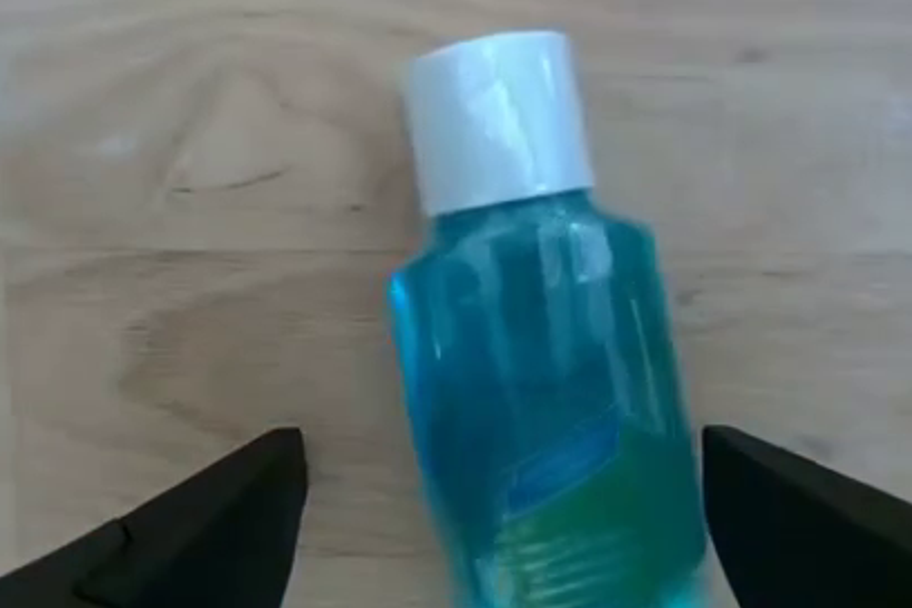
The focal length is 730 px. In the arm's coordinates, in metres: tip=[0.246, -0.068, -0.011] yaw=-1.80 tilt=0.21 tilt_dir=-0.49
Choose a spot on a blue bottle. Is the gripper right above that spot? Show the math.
Blue bottle: at (553, 452)
Where the gripper would land: (495, 451)
Gap right in the image ~ 0.005 m
Gap up in the image ~ 0.005 m
Image right, in the arm's axes = (cos(yaw), sin(yaw)) = (cos(-1.80), sin(-1.80)) = (-0.227, -0.974)
Image up, in the arm's axes = (-sin(yaw), cos(yaw)) = (0.974, -0.227)
Move = gap right * image right + gap up * image up = 0.005 * (-0.227, -0.974) + 0.005 * (0.974, -0.227) = (0.004, -0.006) m
Goal = tip + move = (0.246, -0.068) + (0.004, -0.006) = (0.250, -0.074) m
Distance to move = sqrt(0.004**2 + (-0.006)**2) = 0.007 m
Lined up (within 0.02 m)? 0.007 < 0.02, so yes
